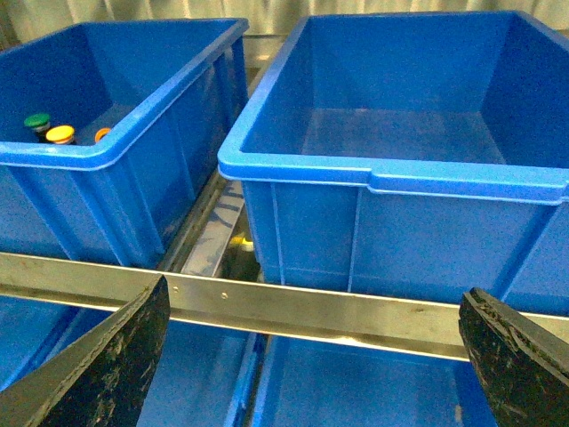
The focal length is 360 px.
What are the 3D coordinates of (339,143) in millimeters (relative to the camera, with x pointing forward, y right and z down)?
(626, 98, -132)

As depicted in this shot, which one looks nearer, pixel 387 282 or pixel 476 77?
pixel 387 282

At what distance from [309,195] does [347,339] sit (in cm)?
17.3

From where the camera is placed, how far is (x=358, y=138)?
25.12 inches

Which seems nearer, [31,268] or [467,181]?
[467,181]

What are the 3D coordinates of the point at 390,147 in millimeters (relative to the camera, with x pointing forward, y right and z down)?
(608, 184, -122)

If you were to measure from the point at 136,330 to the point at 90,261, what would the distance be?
0.380 metres

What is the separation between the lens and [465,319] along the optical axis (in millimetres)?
98

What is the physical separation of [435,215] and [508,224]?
0.056 m

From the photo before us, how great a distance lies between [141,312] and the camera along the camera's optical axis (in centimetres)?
8.3

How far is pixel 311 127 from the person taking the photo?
26.33 inches

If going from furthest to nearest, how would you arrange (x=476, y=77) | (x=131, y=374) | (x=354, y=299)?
(x=476, y=77) → (x=354, y=299) → (x=131, y=374)

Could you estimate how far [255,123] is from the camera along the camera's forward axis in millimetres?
330

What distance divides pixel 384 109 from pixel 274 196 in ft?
1.712

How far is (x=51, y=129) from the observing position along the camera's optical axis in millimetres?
652

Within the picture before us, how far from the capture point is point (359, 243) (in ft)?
1.003

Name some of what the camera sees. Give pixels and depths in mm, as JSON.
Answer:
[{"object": "box", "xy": [391, 178], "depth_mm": 239}]

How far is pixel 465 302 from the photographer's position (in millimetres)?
96
